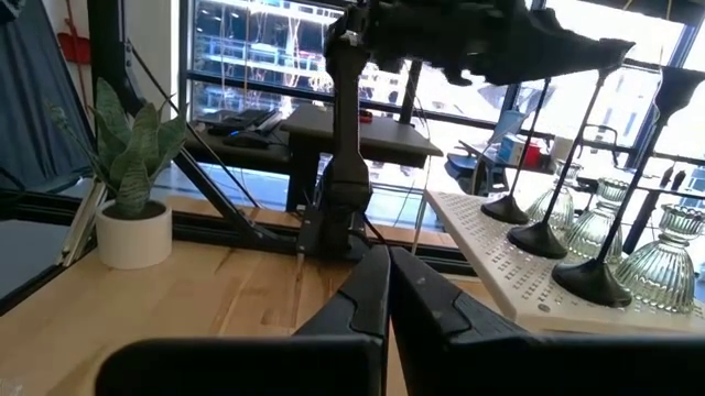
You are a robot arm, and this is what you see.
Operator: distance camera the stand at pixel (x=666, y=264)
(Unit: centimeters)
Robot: 34
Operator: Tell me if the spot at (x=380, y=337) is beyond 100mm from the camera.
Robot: no
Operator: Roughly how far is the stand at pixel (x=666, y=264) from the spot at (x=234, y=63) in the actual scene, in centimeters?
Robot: 353
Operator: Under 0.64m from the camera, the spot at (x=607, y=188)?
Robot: yes
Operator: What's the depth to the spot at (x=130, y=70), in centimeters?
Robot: 51
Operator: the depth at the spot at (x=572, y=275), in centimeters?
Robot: 34
